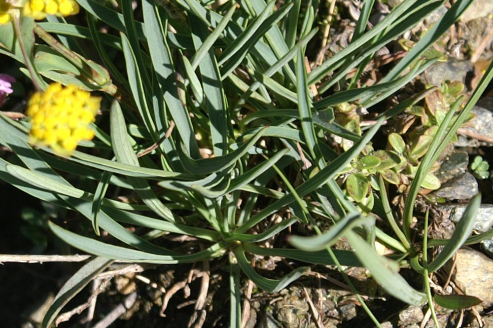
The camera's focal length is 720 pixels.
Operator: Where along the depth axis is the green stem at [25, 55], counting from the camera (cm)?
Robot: 14.4
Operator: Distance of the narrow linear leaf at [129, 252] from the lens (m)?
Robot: 0.167
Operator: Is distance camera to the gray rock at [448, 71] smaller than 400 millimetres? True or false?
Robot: True
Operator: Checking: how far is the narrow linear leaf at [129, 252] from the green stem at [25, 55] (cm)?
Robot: 5.1
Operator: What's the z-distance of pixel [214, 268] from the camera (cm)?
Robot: 19.9
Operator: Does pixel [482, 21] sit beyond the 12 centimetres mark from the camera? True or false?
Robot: True
